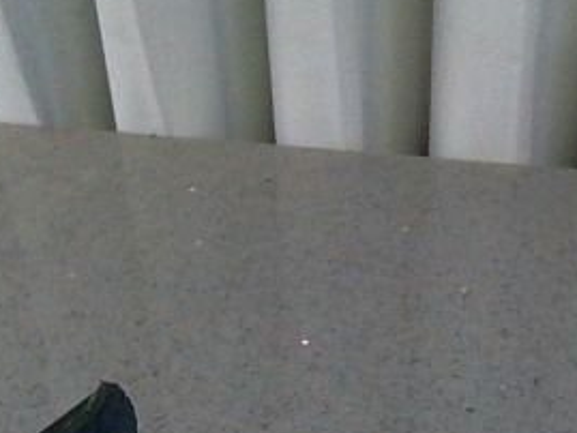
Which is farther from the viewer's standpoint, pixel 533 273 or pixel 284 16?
pixel 284 16

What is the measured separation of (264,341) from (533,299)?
167 millimetres

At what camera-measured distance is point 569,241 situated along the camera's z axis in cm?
57.5

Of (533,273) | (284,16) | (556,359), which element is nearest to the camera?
(556,359)

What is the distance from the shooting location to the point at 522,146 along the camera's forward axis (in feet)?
2.21

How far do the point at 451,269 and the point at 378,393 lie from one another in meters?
0.13

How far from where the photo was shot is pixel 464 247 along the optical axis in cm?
57.4

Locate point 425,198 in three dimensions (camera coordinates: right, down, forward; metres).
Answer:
(0.104, -0.014, 0.641)

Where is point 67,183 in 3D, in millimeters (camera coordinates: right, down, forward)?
(-168, -25, 689)

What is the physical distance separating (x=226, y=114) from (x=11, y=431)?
1.203 ft

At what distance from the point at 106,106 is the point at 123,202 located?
0.14 metres

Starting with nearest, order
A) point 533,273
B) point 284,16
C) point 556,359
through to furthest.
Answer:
1. point 556,359
2. point 533,273
3. point 284,16

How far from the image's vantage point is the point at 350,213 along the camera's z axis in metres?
0.62

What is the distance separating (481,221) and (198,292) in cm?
20.8

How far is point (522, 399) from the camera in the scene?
0.44 m

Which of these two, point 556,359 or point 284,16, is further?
point 284,16

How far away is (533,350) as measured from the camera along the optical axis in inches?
18.62

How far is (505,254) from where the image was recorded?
0.56m

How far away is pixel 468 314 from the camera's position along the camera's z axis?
508 mm

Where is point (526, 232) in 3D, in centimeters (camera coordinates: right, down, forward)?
(16.7, 1.1, 58.7)

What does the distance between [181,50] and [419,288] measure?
0.29 m

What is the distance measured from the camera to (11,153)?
74.7 centimetres
